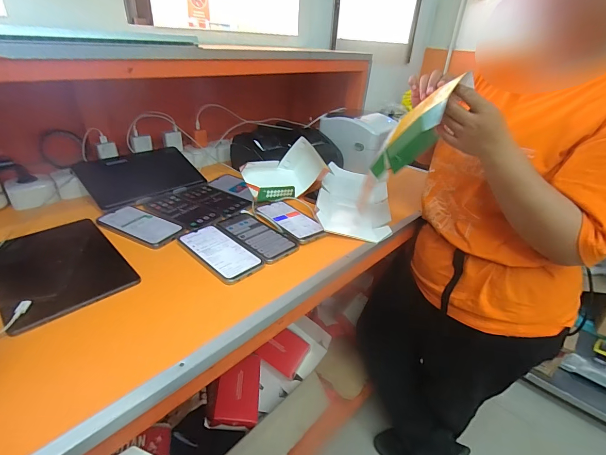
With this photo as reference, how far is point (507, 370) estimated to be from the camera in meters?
0.747

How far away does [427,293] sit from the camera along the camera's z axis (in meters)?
0.745

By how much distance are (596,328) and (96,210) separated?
162.7cm

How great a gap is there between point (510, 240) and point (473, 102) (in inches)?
10.79

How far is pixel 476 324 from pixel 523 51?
58.0 cm

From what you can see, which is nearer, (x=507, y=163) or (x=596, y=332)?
(x=507, y=163)

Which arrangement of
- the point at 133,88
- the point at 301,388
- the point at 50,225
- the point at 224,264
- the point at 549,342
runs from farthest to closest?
the point at 301,388 → the point at 133,88 → the point at 549,342 → the point at 50,225 → the point at 224,264

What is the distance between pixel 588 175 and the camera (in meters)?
0.484

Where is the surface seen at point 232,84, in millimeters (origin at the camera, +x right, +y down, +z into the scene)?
(-237, -481, 1089)

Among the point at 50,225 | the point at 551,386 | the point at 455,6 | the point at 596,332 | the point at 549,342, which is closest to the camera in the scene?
the point at 50,225

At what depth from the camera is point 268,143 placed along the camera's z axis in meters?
0.952

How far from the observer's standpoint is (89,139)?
76.3 cm

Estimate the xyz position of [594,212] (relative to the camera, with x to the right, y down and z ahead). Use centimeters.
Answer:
(43.7, -2.2, 48.4)

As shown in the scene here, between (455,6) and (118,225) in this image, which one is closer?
(118,225)

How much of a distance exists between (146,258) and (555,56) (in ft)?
2.866

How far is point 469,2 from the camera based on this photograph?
171.5 centimetres

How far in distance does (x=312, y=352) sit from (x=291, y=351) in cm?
7.6

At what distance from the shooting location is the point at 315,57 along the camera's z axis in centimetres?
98.1

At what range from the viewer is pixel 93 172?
2.481 ft

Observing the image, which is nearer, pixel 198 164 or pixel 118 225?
pixel 118 225

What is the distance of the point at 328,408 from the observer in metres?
1.039

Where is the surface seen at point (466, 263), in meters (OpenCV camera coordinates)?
(0.328, 0.072, 0.650)

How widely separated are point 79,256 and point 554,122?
32.43 inches
